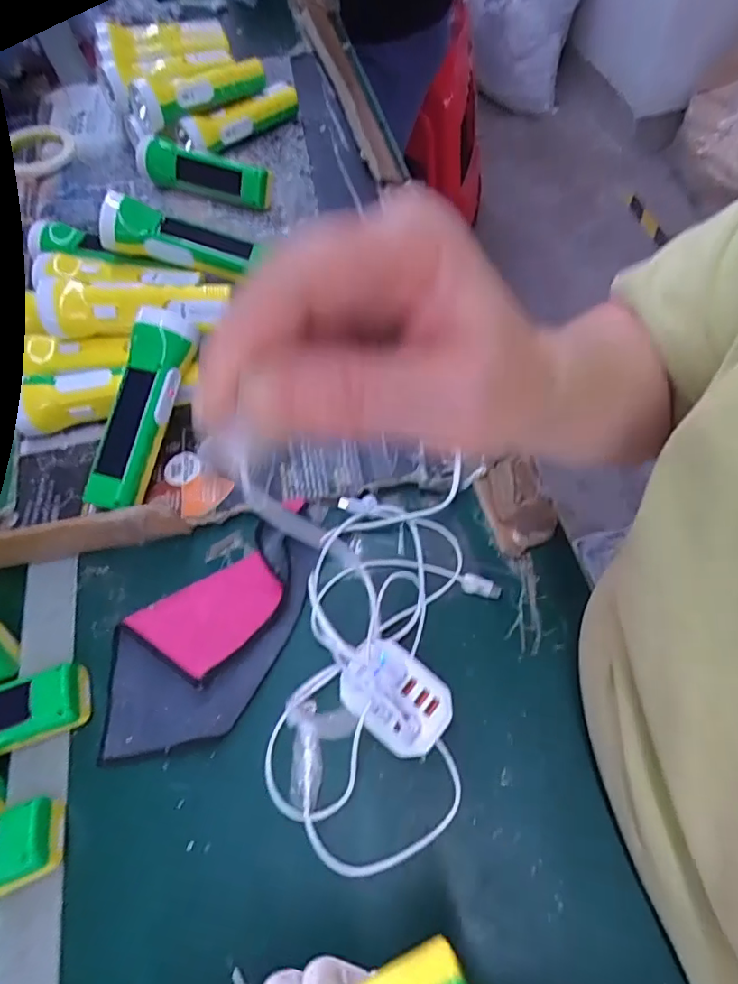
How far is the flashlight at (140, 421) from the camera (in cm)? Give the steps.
Endpoints: (172, 311), (112, 510)
Actual size ≈ 17.1 cm
Size in the image = √((172 − 112)² + (510 − 311)²) = 208 px
Focal length ≈ 540 px
Distance from the camera = focal length × actual size / size in the image = 540 × 17.1 / 208 = 44.4 cm
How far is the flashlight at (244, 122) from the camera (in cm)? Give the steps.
Endpoints: (179, 143), (298, 99)
Actual size ≈ 15.9 cm
Size in the image = √((298 − 179)² + (143 − 99)²) = 127 px
Distance from the camera = focal length × actual size / size in the image = 540 × 15.9 / 127 = 67.6 cm
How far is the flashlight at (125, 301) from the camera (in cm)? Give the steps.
Endpoints: (32, 293), (226, 302)
Actual size ≈ 17.6 cm
Size in the image = √((226 − 32)² + (302 − 293)²) = 194 px
Distance from the camera = focal length × actual size / size in the image = 540 × 17.6 / 194 = 49.0 cm
